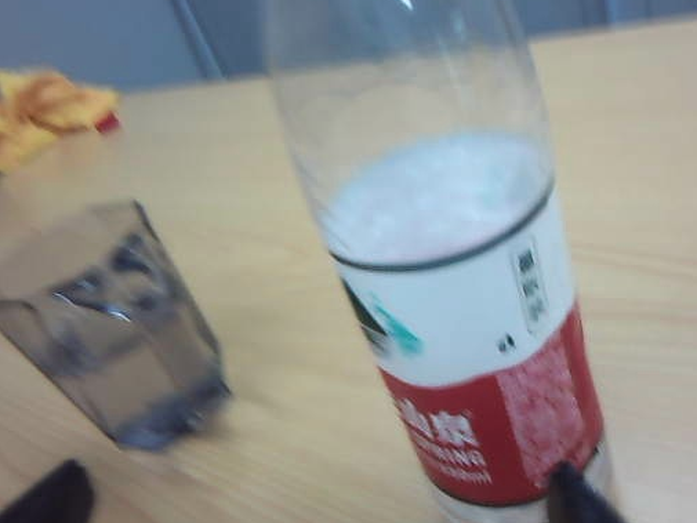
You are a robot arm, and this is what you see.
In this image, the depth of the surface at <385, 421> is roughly 0.284 metres.
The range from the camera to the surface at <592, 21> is 1.690 metres.
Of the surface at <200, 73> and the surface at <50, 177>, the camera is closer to the surface at <50, 177>.
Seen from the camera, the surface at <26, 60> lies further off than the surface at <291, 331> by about 1.745 metres.
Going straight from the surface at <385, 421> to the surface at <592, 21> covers 1.718 metres.
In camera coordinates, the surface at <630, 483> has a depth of 0.220 metres.
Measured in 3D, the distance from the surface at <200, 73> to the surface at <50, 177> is 1.995 metres.
